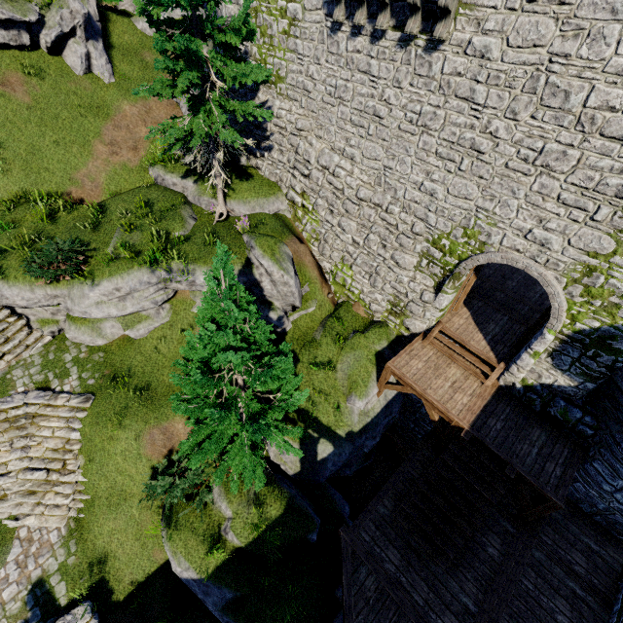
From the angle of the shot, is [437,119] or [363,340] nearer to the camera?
[437,119]

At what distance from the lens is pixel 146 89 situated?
9.70 m

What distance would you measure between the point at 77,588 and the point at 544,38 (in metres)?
18.5

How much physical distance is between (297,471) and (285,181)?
39.8ft

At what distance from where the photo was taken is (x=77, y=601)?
9.02 m

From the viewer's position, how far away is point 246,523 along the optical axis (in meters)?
9.67

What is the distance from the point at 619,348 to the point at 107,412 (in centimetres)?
1540

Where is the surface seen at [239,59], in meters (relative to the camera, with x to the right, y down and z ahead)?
(-2.64, -9.27, 11.48)

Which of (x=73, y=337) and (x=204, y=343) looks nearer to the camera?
(x=204, y=343)

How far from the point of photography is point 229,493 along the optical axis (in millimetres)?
10039

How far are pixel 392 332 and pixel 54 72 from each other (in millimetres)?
19969

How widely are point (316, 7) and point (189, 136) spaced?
588 cm

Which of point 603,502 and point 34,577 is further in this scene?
point 603,502

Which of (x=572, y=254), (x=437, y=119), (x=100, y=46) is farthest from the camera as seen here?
(x=100, y=46)

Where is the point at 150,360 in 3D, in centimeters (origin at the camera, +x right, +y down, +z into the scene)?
(-611, 187, 1182)

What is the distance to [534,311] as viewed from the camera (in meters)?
14.0

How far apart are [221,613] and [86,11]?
24.8 m

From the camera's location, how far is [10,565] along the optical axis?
920 cm

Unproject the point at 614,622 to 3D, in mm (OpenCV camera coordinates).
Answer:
(8061, 8268, 8281)

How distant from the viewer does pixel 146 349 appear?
39.3 feet

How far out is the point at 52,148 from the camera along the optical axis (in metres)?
14.1

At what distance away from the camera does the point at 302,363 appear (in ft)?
41.1

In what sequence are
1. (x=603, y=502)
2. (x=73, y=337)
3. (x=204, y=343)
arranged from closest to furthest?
(x=204, y=343)
(x=603, y=502)
(x=73, y=337)
